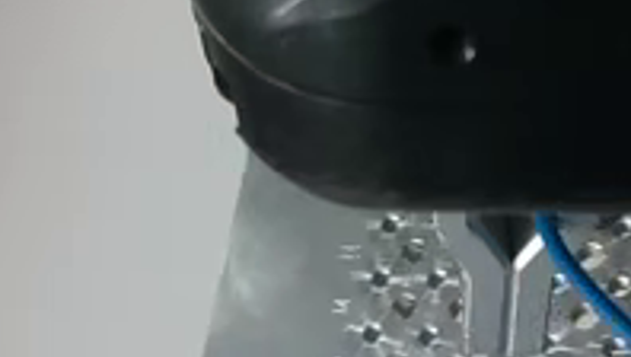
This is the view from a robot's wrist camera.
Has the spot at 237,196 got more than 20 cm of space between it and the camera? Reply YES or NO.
YES
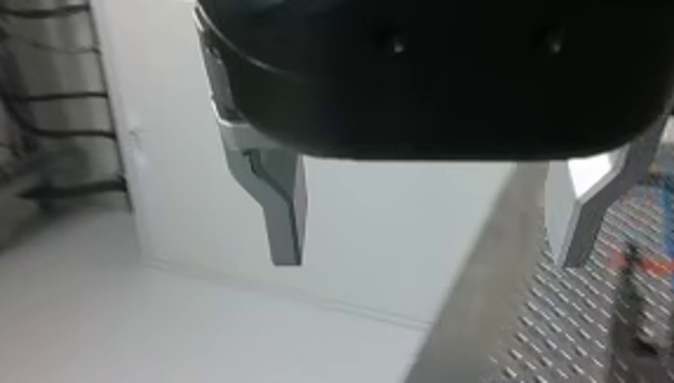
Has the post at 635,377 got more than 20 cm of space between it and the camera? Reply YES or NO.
YES
